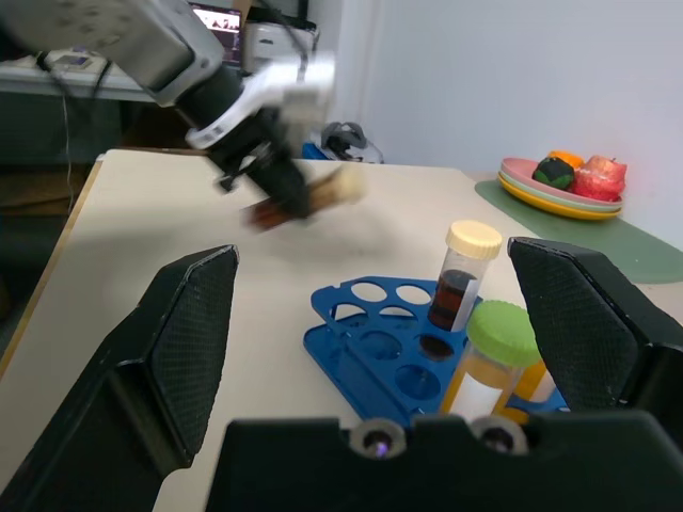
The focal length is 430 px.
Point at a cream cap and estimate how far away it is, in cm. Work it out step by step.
Pixel: (473, 239)
Edge pixels: (448, 231), (499, 248)
Apparent size = √((499 - 448)² + (248 - 231)²) = 54 px
Physical size ≈ 3.2 cm
Depth = focal length · physical size / apparent size = 430 · 3.2 / 54 = 25.5 cm
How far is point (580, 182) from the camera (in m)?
0.645
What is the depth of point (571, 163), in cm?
69.1
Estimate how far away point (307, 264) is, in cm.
41.7
